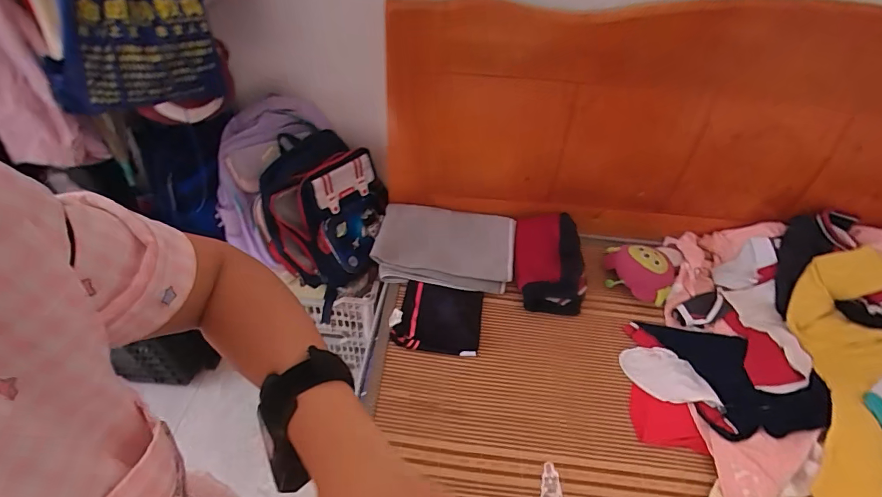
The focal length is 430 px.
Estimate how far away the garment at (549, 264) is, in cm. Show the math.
Edges: (550, 213), (551, 314)
Physical span ≈ 25.3 cm
Span in the image = √((551 − 550)² + (314 − 213)²) = 101 px
Distance = focal length × physical span ÷ span in the image = 430 × 25.3 ÷ 101 = 107.7 cm
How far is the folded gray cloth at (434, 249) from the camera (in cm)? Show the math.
Edges: (374, 242), (513, 258)
Physical span ≈ 36.7 cm
Span in the image = √((513 − 374)² + (258 − 242)²) = 140 px
Distance = focal length × physical span ÷ span in the image = 430 × 36.7 ÷ 140 = 112.7 cm
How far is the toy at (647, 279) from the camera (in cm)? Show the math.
Edges: (603, 261), (681, 261)
Physical span ≈ 19.4 cm
Span in the image = 681 − 603 = 78 px
Distance = focal length × physical span ÷ span in the image = 430 × 19.4 ÷ 78 = 106.9 cm
